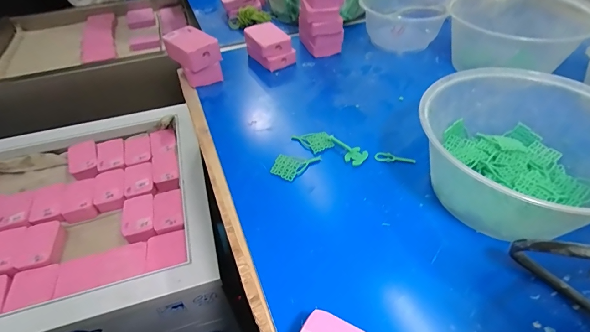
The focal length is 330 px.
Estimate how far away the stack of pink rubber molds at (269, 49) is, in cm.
48.3
